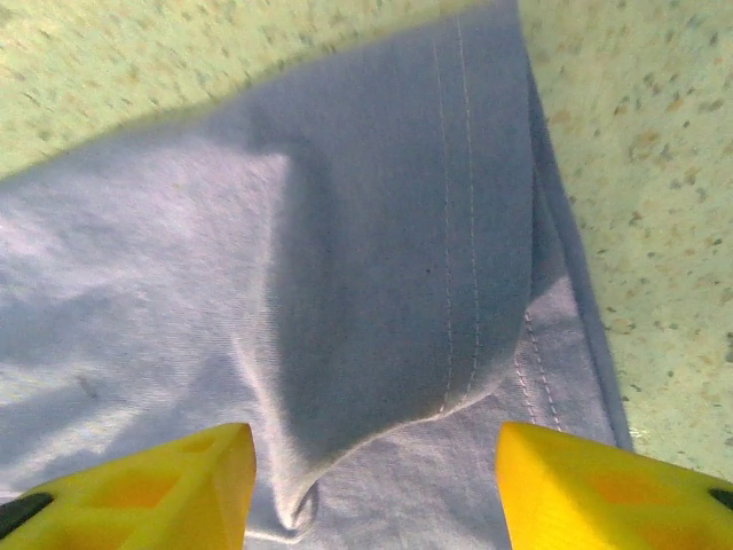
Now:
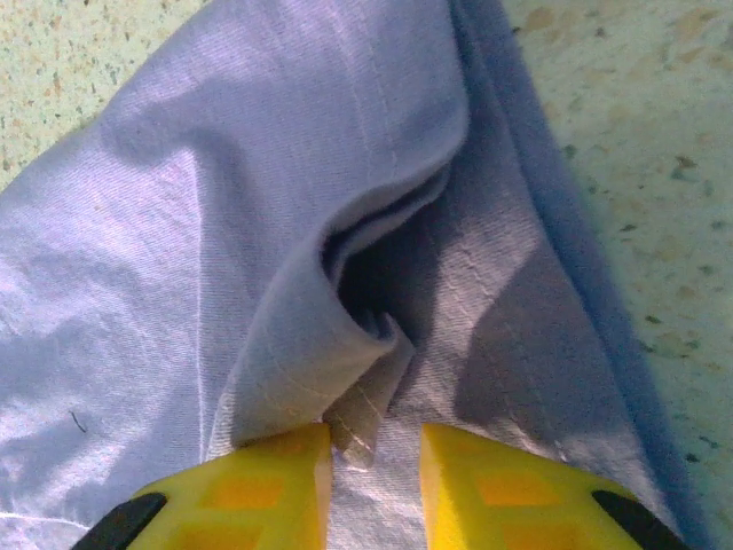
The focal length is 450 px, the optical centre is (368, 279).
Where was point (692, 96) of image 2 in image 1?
[645, 181]
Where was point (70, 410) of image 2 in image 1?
[79, 376]
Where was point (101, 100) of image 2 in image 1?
[184, 98]
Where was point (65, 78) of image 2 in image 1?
[145, 72]
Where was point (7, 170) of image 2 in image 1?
[46, 139]
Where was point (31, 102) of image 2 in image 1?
[96, 84]
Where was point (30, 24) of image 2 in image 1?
[114, 19]
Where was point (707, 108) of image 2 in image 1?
[652, 189]
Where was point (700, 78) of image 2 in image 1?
[650, 171]
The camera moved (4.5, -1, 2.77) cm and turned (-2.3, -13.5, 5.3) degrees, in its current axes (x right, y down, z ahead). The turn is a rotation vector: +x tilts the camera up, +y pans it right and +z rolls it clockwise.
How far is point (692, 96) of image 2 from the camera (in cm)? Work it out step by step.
In image 1: (645, 181)
Lens distortion: small
Without the rotation = (645, 181) rotated by (2.3, 13.5, -5.3) degrees = (810, 103)
Parallax in x = 810 − 692 = 118 px
Pixels from centre = 810 − 368 = 442 px
Depth = (focal length × move right − pixels from centre × move ahead) / parallax = (450 × 4.5 − 442 × 2.77) / 118 = (2025 − 1224.34) / 118 = 800.66 / 118 = 6.8 cm
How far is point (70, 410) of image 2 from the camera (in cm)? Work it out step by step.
In image 1: (79, 376)
Lens distortion: small
Without the rotation = (79, 376) rotated by (2.3, 13.5, -5.3) degrees = (221, 367)
Parallax in x = 221 − 70 = 151 px
Pixels from centre = 221 − 368 = -147 px
Depth = (focal length × move right − pixels from centre × move ahead) / parallax = (450 × 4.5 − (-147) × 2.77) / 151 = (2025 − (-407.19)) / 151 = 2432.19 / 151 = 16.1 cm
